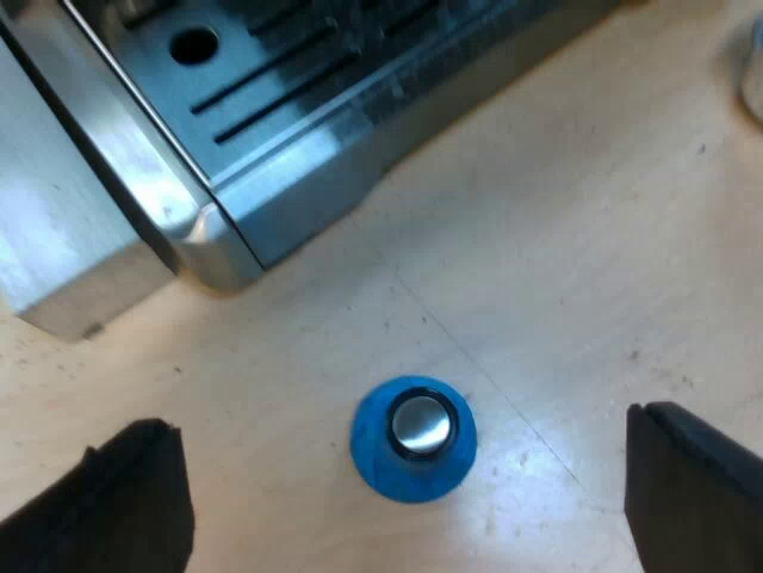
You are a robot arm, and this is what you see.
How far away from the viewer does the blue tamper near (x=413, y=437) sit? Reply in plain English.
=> Along the camera's viewing axis, the blue tamper near (x=413, y=437) is 23 cm out.
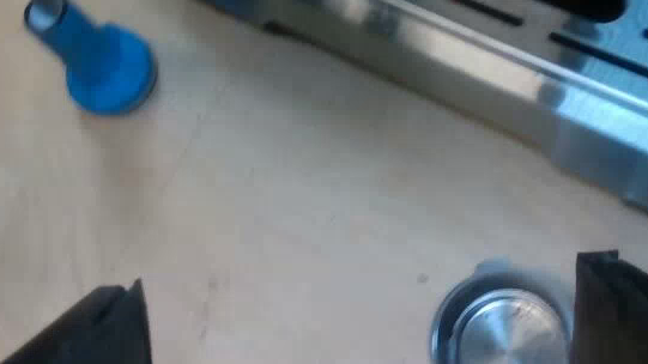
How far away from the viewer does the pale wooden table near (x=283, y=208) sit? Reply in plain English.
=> Along the camera's viewing axis, the pale wooden table near (x=283, y=208) is 37 cm out.
